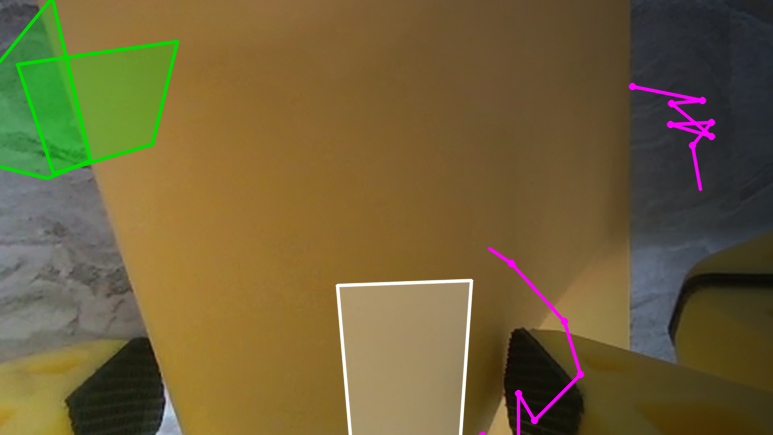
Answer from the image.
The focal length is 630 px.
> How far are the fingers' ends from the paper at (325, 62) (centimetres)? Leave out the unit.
4.5
